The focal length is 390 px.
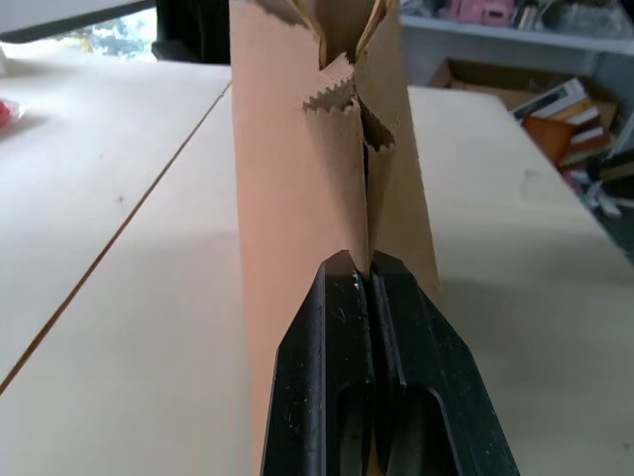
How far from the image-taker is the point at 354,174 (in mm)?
75

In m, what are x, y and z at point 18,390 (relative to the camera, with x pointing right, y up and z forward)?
(-0.142, -0.072, 0.183)

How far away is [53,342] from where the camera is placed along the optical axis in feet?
0.662

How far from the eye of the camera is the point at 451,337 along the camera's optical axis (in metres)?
0.065

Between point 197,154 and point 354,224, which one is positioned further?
point 197,154

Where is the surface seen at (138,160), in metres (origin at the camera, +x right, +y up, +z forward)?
(-0.166, 0.073, 0.360)

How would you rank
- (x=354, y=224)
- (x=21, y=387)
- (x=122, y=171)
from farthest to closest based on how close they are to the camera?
(x=122, y=171) > (x=21, y=387) > (x=354, y=224)

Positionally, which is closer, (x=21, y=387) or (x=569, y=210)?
(x=21, y=387)

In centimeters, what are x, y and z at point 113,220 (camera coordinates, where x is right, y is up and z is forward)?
(-15.0, 1.3, 28.5)

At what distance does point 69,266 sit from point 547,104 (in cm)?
145.1

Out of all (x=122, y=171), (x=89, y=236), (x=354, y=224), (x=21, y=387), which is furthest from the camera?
(x=122, y=171)

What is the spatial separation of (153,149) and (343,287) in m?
0.359

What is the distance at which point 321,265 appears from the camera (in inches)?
3.01

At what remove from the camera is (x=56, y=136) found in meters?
0.382

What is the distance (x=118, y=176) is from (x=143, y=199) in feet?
0.155

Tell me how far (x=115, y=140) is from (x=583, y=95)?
4.482 feet

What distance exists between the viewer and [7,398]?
0.592ft

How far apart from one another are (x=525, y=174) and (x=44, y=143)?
1.582 feet

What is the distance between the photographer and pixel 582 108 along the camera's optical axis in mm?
1210

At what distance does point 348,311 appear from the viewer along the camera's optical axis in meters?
0.068

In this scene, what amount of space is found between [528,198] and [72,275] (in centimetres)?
38.0

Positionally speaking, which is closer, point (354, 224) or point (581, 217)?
point (354, 224)

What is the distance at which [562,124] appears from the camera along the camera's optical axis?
1215 mm
